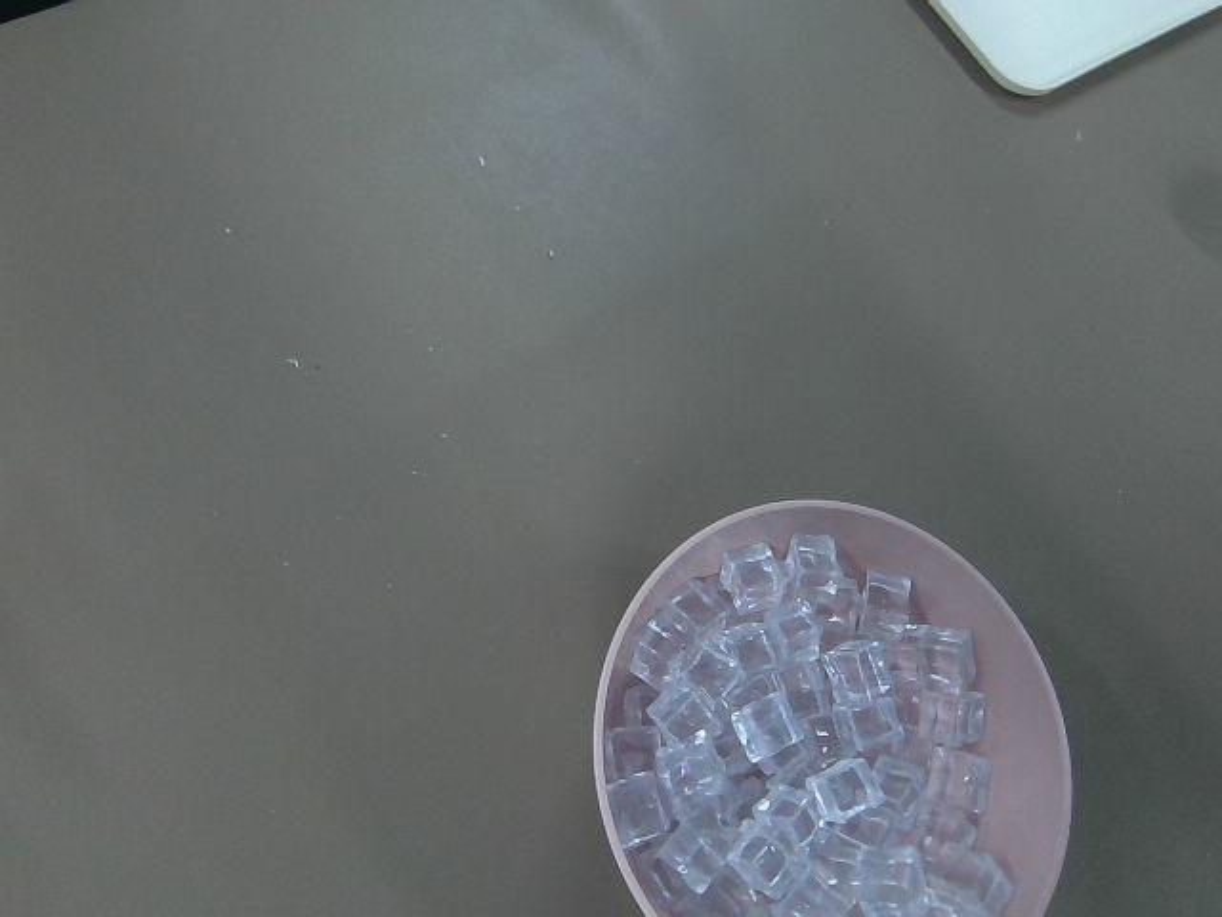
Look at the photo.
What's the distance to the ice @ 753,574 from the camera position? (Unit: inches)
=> Depth: 15.8 inches.
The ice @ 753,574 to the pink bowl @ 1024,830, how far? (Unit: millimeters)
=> My estimate is 152 millimeters.
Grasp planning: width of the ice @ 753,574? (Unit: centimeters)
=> I'd put it at 2.6 centimeters.
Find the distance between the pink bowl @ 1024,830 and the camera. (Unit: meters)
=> It's about 0.368 meters away.
